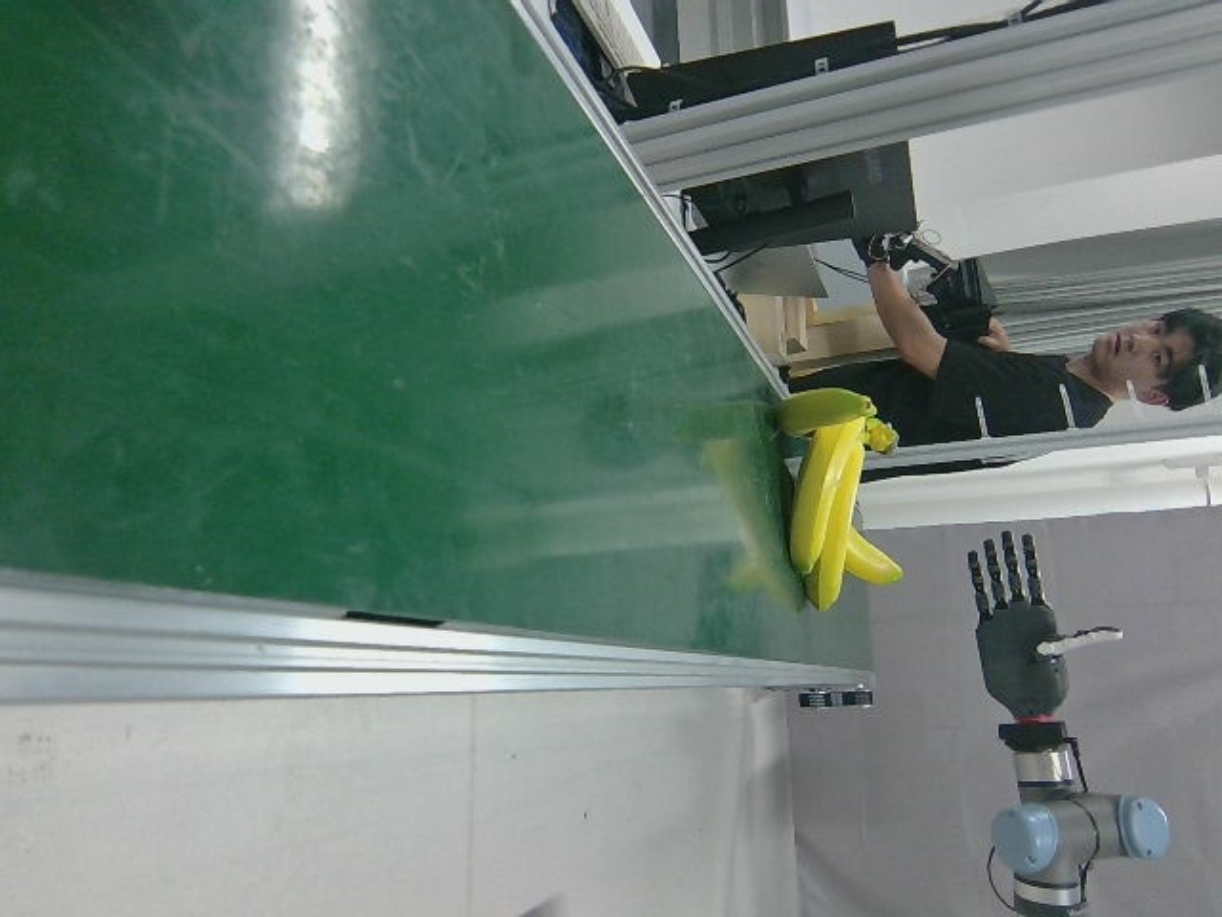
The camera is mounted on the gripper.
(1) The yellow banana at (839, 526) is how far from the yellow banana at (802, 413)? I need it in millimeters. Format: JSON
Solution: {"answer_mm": 136}
